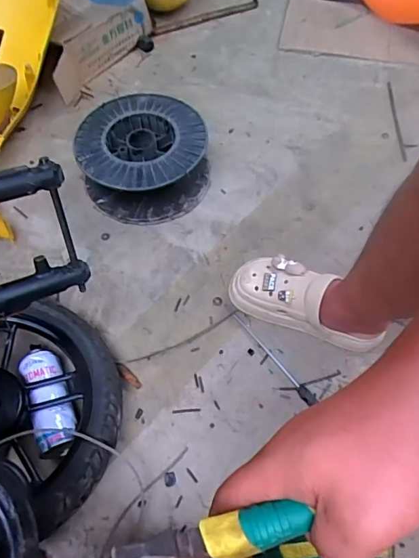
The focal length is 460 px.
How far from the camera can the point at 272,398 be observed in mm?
766

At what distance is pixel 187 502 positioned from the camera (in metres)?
0.693

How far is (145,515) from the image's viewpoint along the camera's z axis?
0.682 metres

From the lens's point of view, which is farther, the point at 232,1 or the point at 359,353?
the point at 232,1

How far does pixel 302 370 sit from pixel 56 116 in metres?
0.890

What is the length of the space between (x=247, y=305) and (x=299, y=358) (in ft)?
0.424

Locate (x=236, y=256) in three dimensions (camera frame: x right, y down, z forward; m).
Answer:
(0.055, -0.045, 0.926)

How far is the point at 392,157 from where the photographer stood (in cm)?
111.5

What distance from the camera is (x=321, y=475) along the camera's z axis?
0.681 ft

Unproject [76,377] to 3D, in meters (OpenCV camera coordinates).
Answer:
(-0.210, 0.157, 0.727)

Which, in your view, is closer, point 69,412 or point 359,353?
point 69,412

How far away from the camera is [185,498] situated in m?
0.695

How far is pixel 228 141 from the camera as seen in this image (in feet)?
3.675

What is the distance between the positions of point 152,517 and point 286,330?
1.230ft

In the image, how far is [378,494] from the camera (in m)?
0.198

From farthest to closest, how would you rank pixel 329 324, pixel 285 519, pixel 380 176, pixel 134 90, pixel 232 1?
pixel 232 1 > pixel 134 90 > pixel 380 176 > pixel 329 324 > pixel 285 519

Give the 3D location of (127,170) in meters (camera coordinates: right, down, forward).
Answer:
(-0.161, -0.211, 0.892)

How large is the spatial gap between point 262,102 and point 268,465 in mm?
1179

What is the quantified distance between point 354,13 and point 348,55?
1.054ft

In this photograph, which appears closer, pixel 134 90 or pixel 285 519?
pixel 285 519

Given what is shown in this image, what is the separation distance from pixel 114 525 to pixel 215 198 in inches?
26.00

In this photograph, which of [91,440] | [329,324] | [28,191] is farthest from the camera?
[329,324]

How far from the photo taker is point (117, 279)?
904 millimetres
